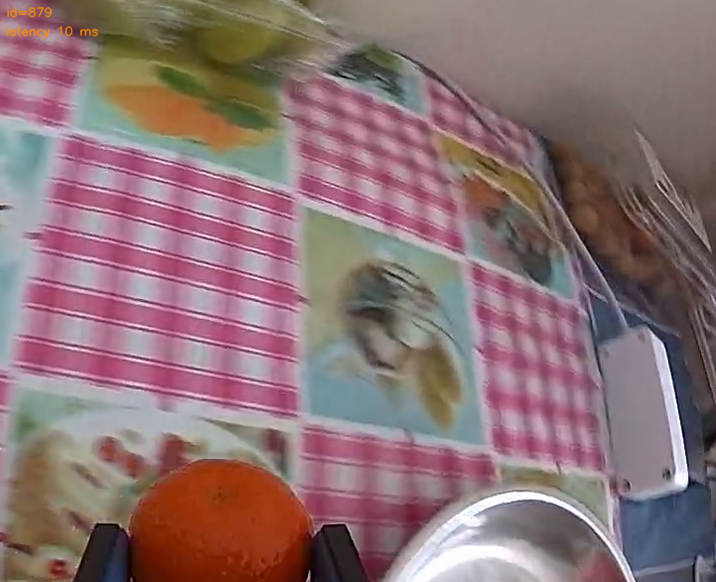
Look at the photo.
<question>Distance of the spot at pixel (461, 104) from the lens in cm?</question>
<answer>49.2 centimeters.</answer>
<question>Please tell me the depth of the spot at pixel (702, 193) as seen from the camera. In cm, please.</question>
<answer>64.0 centimeters.</answer>
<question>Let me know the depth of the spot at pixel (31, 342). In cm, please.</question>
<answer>20.7 centimeters.</answer>
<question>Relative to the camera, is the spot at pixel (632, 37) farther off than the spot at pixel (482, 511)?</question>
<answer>Yes.</answer>
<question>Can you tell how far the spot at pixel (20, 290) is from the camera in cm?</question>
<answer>21.4 centimeters.</answer>
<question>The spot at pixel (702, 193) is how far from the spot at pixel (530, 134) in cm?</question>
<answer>26.6 centimeters.</answer>
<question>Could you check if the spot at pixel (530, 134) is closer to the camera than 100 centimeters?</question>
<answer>Yes.</answer>
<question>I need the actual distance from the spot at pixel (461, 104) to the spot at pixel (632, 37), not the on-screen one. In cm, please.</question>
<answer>18.7 centimeters.</answer>
